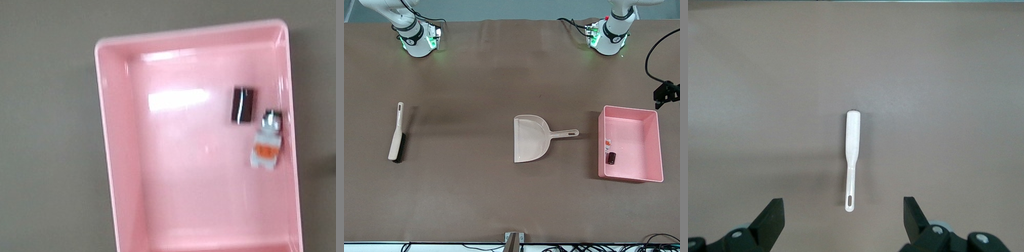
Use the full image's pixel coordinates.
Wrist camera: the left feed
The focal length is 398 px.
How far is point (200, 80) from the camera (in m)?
0.59
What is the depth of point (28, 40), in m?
0.61
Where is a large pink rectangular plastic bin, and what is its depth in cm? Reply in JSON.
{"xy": [115, 165], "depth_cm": 53.9}
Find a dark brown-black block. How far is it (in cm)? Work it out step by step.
Location: (242, 104)
Opposite edges: (241, 123), (244, 87)
Size in pixels = √((244 - 241)² + (123 - 87)²) = 36 px
Physical size ≈ 5.2 cm
Distance from the camera = focal length · physical size / size in pixels = 398 · 5.2 / 36 = 57.5 cm
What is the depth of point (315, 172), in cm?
59.0
